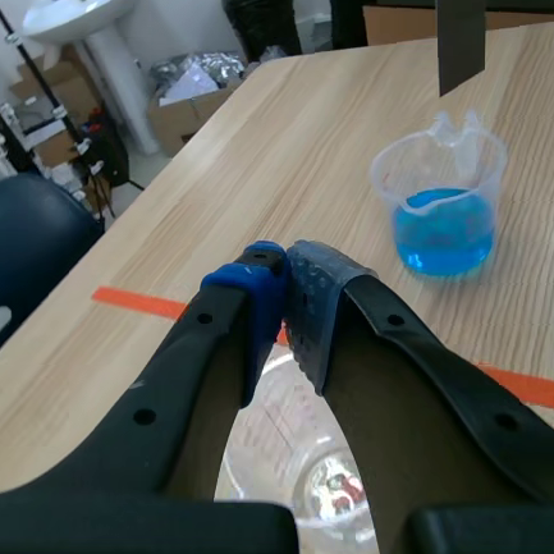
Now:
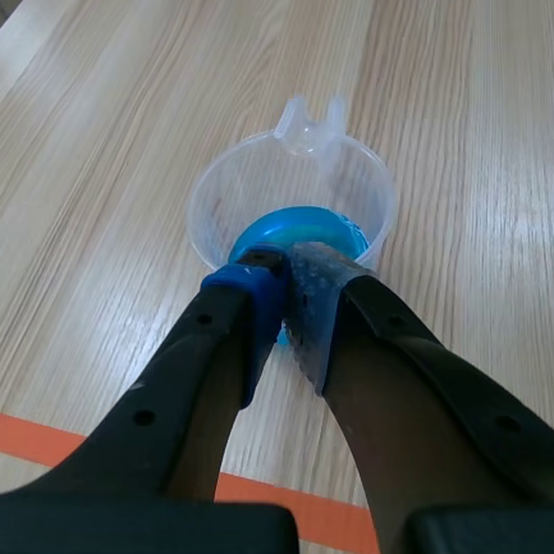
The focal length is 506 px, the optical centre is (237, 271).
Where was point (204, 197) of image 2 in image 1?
[380, 168]
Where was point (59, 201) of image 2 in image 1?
[267, 200]
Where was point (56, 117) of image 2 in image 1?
[265, 153]
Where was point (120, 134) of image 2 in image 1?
[311, 162]
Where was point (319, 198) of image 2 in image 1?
[457, 181]
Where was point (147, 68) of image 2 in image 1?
[331, 122]
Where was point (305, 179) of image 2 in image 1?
[448, 166]
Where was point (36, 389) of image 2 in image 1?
hidden
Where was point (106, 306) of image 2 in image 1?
hidden
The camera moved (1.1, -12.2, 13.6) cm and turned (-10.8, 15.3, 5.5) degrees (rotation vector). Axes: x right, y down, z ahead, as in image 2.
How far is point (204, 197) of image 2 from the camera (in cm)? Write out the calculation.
In image 1: (380, 168)
Lens distortion: small
Corrected for the turn = (380, 168) rotated by (10.8, -15.3, -5.5) degrees = (230, 62)
Parallax in y = 62 - 197 = -135 px
Pixels from centre = 62 - 271 = -209 px
Depth = (focal length × move down - pixels from centre × move ahead) / parallax = (506 × (-12.2) - (-209) × 13.6) / (-135) = (-6173.2 - (-2842.4)) / (-135) = -3330.8 / (-135) = 24.7 cm
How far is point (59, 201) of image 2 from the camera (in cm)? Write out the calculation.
In image 1: (267, 200)
Lens distortion: small
Corrected for the turn = (267, 200) rotated by (10.8, -15.3, -5.5) degrees = (116, 100)
Parallax in y = 100 - 201 = -101 px
Pixels from centre = 100 - 271 = -171 px
Depth = (focal length × move down - pixels from centre × move ahead) / parallax = (506 × (-12.2) - (-171) × 13.6) / (-101) = (-6173.2 - (-2325.6)) / (-101) = -3847.6 / (-101) = 38.1 cm
